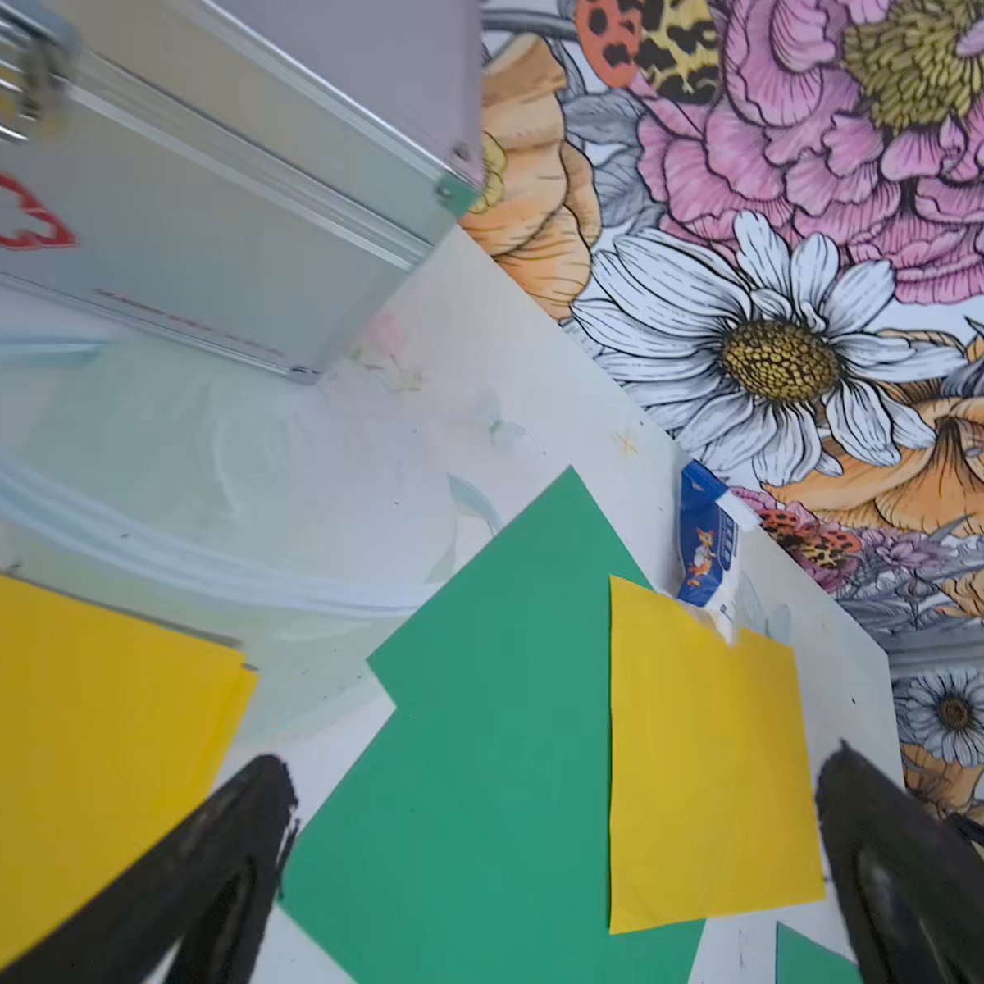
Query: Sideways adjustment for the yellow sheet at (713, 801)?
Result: The horizontal offset in the image from the tool tip to the yellow sheet at (713, 801) is 0.118 meters right.
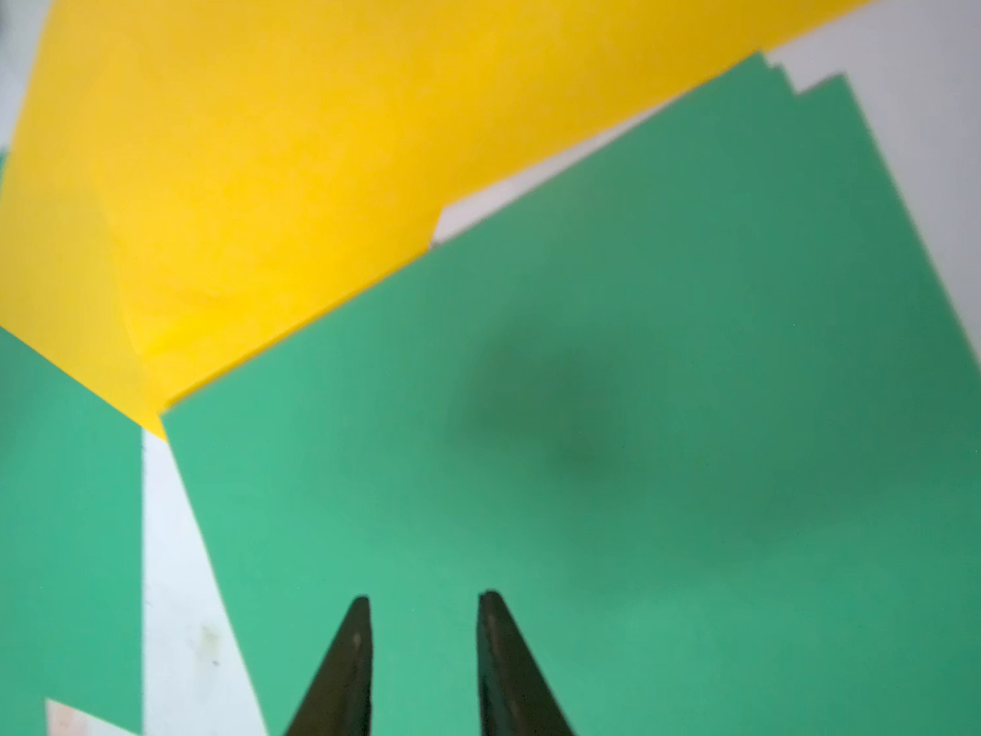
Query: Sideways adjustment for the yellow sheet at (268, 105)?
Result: The horizontal offset in the image from the tool tip to the yellow sheet at (268, 105) is 0.057 meters left.
